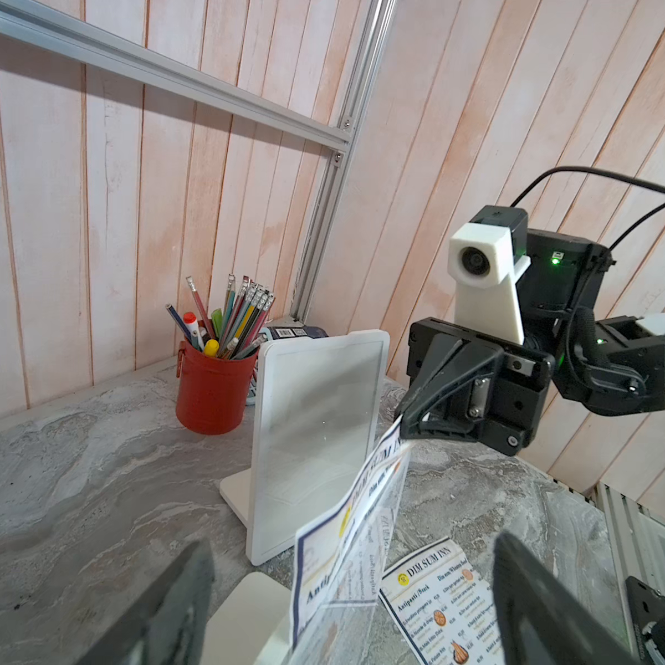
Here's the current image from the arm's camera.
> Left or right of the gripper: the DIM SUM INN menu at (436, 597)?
right
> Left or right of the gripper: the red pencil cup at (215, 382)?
left
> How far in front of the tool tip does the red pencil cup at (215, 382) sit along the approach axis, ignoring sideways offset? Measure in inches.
12.9 in
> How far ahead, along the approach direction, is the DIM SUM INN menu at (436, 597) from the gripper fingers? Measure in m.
0.184 m
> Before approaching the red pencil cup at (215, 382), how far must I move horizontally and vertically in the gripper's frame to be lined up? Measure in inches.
6.6 in left and 6.4 in down
